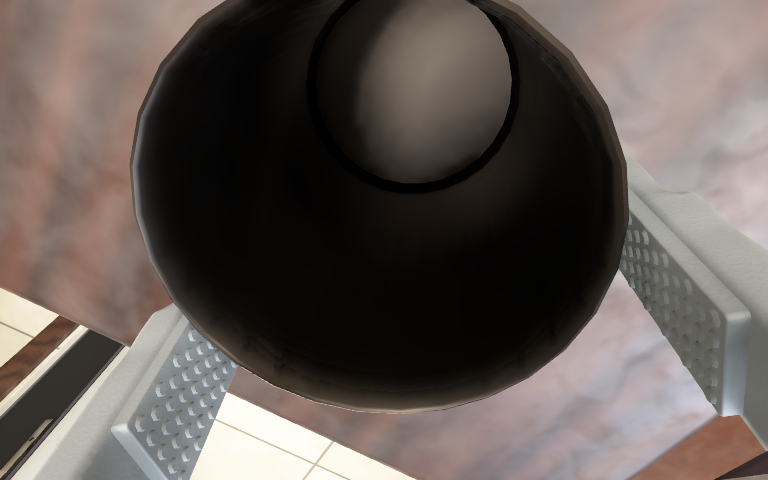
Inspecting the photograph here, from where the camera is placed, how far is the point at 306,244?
16.7 cm

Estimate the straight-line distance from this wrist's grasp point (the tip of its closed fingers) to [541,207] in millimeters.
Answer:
39

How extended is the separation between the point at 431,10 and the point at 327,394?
0.157 m

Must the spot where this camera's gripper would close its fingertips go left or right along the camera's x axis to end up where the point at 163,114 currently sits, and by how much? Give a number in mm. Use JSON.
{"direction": "left", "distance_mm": 51}

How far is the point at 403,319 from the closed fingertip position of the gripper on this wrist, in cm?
2.7

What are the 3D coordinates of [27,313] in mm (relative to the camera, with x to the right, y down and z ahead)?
(-1022, 211, 1404)

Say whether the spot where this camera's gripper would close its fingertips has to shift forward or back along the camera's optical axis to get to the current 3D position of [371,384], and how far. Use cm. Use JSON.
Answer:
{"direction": "back", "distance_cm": 2.0}

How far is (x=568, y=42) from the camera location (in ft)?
0.667

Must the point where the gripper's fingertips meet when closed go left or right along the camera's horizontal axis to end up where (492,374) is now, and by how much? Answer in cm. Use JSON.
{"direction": "right", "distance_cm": 1.8}

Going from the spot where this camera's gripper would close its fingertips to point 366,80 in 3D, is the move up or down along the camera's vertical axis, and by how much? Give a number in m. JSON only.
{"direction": "up", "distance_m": 0.068}

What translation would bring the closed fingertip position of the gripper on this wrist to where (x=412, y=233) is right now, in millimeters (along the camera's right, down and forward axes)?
(4, 0, 51)

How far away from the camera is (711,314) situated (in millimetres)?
74

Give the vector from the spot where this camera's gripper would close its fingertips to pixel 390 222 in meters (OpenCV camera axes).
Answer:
(-0.005, -0.005, 0.060)

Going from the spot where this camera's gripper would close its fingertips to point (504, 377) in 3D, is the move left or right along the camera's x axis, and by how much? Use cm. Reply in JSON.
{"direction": "right", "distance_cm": 2.0}

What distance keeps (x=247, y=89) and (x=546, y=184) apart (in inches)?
3.57

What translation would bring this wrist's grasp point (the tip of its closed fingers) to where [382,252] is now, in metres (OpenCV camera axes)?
(-0.008, 0.008, 0.038)

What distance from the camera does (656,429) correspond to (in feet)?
0.986

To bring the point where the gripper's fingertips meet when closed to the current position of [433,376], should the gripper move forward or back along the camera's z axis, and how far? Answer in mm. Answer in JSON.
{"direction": "back", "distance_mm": 21}

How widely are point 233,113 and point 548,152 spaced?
0.092 m

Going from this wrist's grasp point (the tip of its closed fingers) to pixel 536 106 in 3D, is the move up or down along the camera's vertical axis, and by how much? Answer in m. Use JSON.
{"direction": "up", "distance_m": 0.043}
